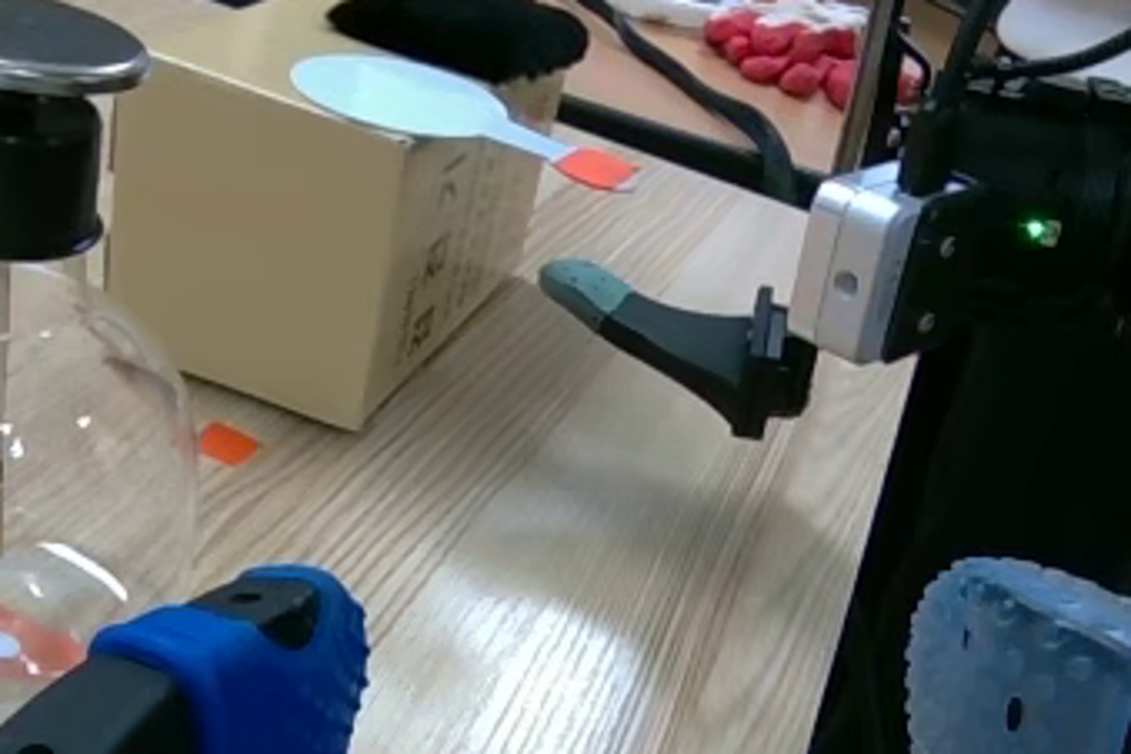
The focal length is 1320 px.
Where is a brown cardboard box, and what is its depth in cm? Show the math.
Position in the image: (298, 251)
Opposite edges: (163, 44), (436, 347)
Size in pixels = √((436 - 163)² + (347 - 44)²) = 408 px
Real size ≈ 13.8 cm
Depth = focal length · real size / size in pixels = 1320 · 13.8 / 408 = 44.6 cm
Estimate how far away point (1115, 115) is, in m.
0.341
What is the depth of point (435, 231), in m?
0.439
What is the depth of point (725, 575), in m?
0.434
